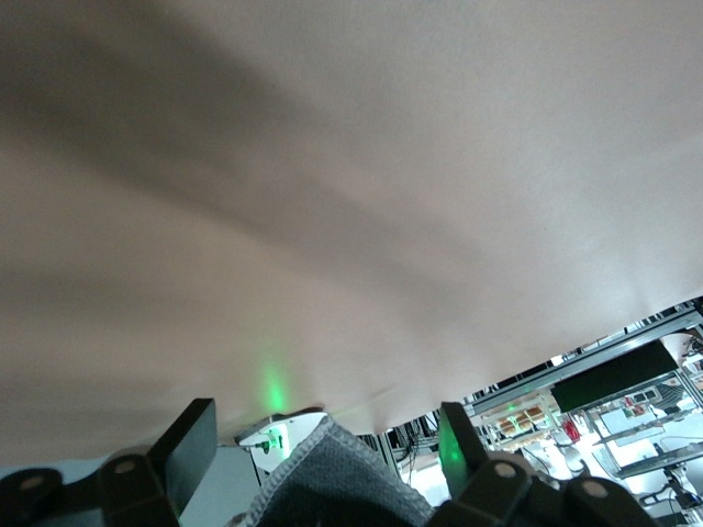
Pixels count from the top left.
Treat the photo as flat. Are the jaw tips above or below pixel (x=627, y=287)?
below
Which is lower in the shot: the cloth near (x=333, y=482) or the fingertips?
the cloth near (x=333, y=482)
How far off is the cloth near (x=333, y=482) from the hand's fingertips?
roughly 2.0cm
